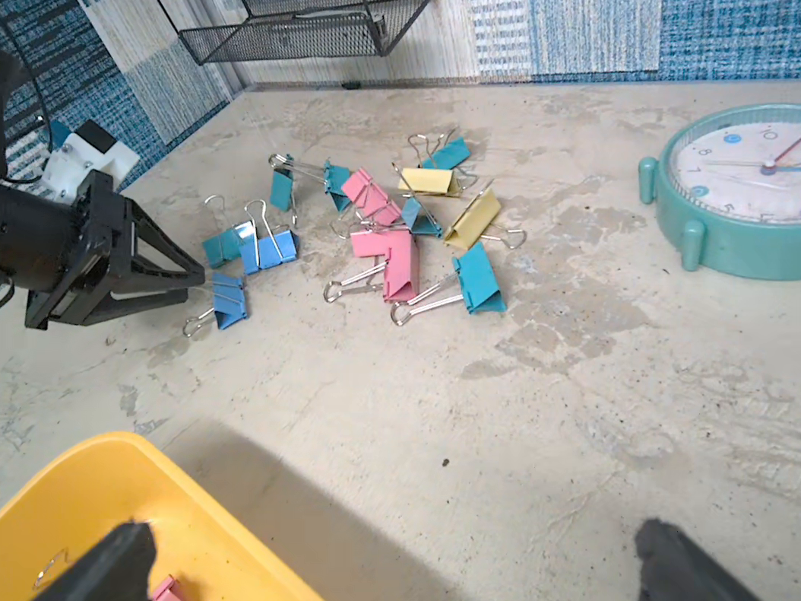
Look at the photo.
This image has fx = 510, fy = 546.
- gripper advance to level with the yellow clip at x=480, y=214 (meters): 0.326
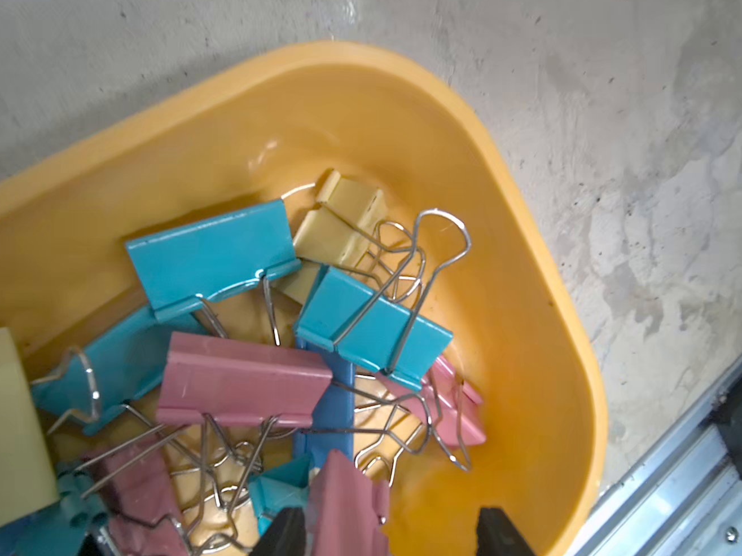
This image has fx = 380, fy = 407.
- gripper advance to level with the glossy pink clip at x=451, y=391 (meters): 0.073
